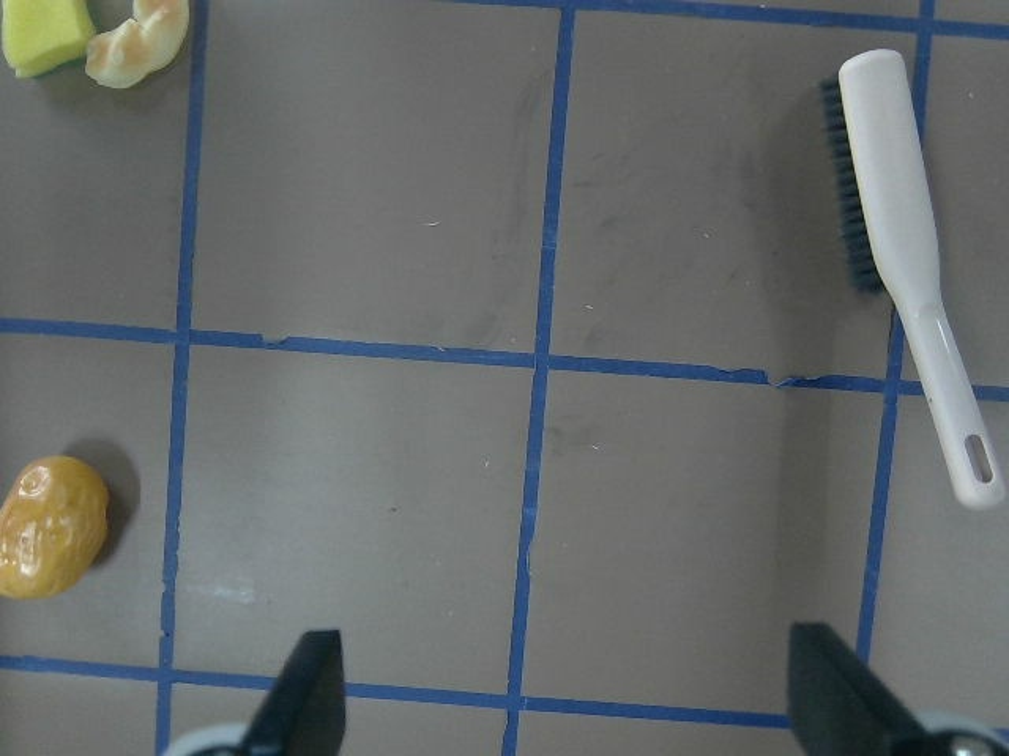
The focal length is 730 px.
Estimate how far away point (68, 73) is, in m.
0.492
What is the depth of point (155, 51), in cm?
46.6
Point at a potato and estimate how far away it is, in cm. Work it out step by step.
Location: (54, 526)
Edge pixels: (54, 457), (54, 594)
Size in the image = 594 − 457 = 137 px
True size ≈ 8.8 cm
Distance from the camera = focal length × true size / size in the image = 730 × 8.8 / 137 = 46.9 cm
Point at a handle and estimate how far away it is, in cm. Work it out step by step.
Location: (968, 449)
Edge pixels: (924, 306), (985, 507)
Size in the image = √((985 − 924)² + (507 − 306)²) = 210 px
True size ≈ 12.0 cm
Distance from the camera = focal length × true size / size in the image = 730 × 12.0 / 210 = 41.7 cm
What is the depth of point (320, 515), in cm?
50.4
